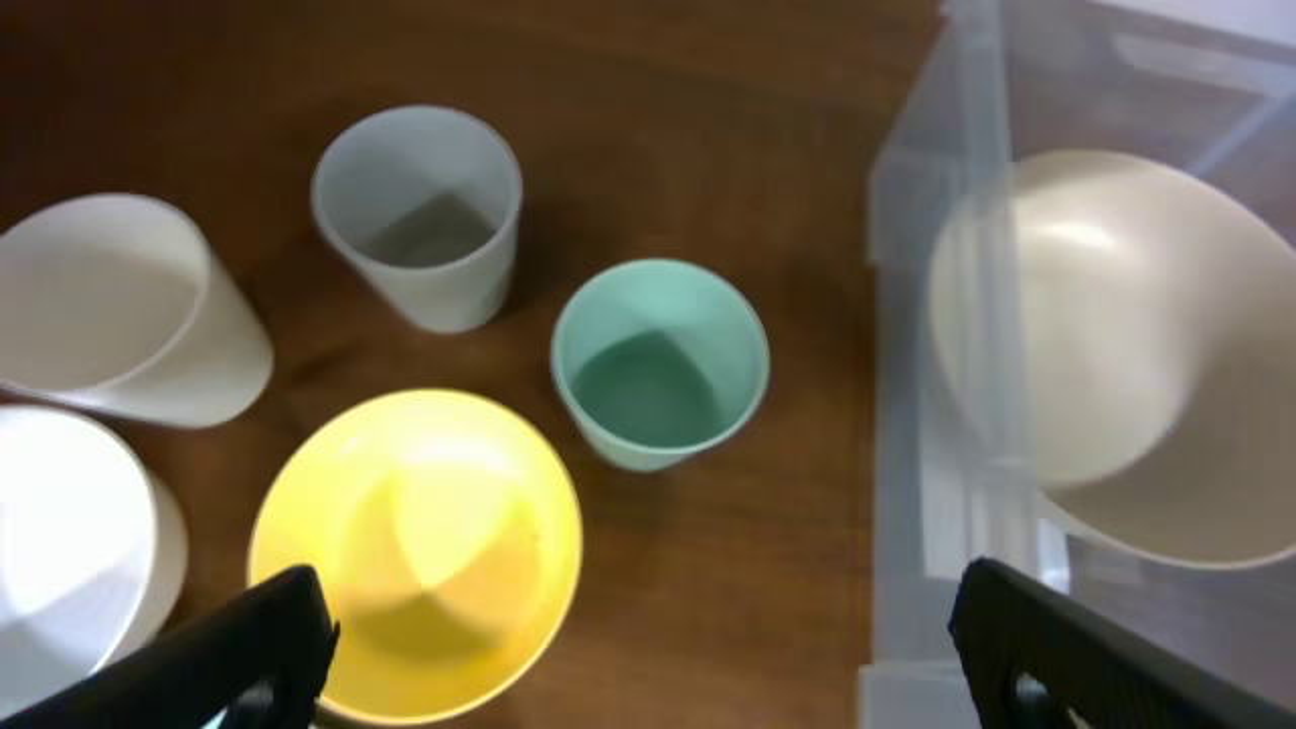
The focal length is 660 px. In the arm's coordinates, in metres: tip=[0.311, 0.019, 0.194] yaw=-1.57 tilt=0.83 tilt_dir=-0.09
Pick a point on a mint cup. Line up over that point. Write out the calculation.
Mint cup: pixel (659, 355)
Spot straight below the gripper: (600, 614)
Error right in the picture: about 0.025 m
Error up in the picture: about 0.118 m
Picture right, in the arm's axes = (cos(yaw), sin(yaw)) = (cos(-1.57), sin(-1.57)) = (0.001, -1.000)
Picture up, in the arm's axes = (-sin(yaw), cos(yaw)) = (1.000, 0.001)
Move = error right * picture right + error up * picture up = 0.025 * (0.001, -1.000) + 0.118 * (1.000, 0.001) = (0.118, -0.025) m
Goal = tip + move = (0.311, 0.019) + (0.118, -0.025) = (0.429, -0.006) m
Length of the move = sqrt(0.118^2 + (-0.025)^2) = 0.121 m
Lined up before moving (within 0.02 m)? 0.121 >= 0.02, so no
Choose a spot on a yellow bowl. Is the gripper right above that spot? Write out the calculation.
Yellow bowl: pixel (420, 503)
Spot straight below the gripper: (600, 614)
Error right in the picture: about -0.081 m
Error up in the picture: about 0.045 m
Picture right, in the arm's axes = (cos(yaw), sin(yaw)) = (cos(-1.57), sin(-1.57)) = (0.001, -1.000)
Picture up, in the arm's axes = (-sin(yaw), cos(yaw)) = (1.000, 0.001)
Move = error right * picture right + error up * picture up = -0.081 * (0.001, -1.000) + 0.045 * (1.000, 0.001) = (0.045, 0.081) m
Goal = tip + move = (0.311, 0.019) + (0.045, 0.081) = (0.356, 0.100) m
Length of the move = sqrt(0.045^2 + 0.081^2) = 0.093 m
Lined up (within 0.02 m)? 0.093 >= 0.02, so no
